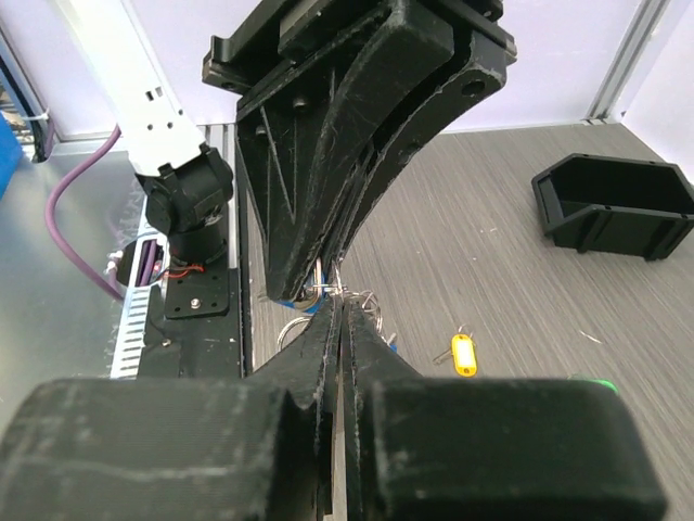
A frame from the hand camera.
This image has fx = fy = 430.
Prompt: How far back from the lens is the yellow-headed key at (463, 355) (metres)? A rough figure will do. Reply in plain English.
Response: From the viewpoint of this photo, the yellow-headed key at (463, 355) is 0.45 metres away.

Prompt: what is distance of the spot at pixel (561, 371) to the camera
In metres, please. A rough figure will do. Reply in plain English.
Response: The spot at pixel (561, 371) sits 0.44 metres from the camera.

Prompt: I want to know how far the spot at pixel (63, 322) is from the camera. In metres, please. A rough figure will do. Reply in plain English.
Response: The spot at pixel (63, 322) has a depth from the camera of 0.46 metres.

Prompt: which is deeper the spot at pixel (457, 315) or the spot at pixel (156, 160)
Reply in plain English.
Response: Given the spot at pixel (457, 315) and the spot at pixel (156, 160), the farther one from the lens is the spot at pixel (457, 315).

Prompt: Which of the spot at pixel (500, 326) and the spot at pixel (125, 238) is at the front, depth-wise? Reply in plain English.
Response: In this photo, of the spot at pixel (500, 326) and the spot at pixel (125, 238), the one closer to the camera is the spot at pixel (500, 326).

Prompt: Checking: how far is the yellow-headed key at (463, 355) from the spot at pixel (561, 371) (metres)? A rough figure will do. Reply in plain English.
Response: Going straight from the yellow-headed key at (463, 355) to the spot at pixel (561, 371) covers 0.10 metres.

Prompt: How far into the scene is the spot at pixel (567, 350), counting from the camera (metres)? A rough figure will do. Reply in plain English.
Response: The range from the camera to the spot at pixel (567, 350) is 0.46 metres.

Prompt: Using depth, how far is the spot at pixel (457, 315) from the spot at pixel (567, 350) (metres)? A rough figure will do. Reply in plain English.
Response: The spot at pixel (457, 315) and the spot at pixel (567, 350) sit about 0.12 metres from each other.

